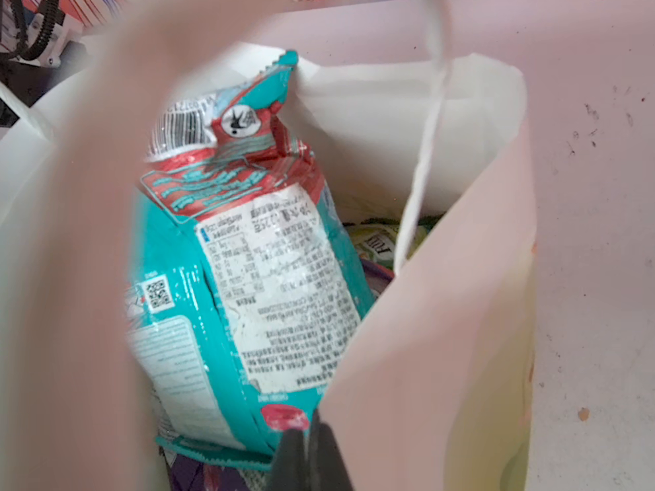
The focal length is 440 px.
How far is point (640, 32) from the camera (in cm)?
40.4
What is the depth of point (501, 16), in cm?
46.1
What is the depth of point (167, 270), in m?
0.18
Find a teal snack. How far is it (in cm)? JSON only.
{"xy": [248, 295], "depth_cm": 17.0}
